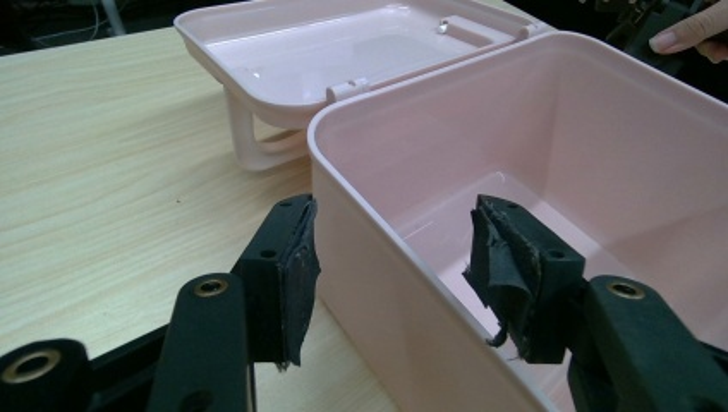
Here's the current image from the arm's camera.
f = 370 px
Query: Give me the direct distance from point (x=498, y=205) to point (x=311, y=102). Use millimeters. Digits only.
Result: 116
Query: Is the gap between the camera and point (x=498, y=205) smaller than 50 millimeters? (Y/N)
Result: N.
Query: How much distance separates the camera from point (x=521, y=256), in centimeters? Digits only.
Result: 8.3
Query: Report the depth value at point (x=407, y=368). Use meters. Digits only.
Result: 0.165
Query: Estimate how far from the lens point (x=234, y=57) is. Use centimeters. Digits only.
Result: 26.3
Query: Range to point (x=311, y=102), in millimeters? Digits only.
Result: 183
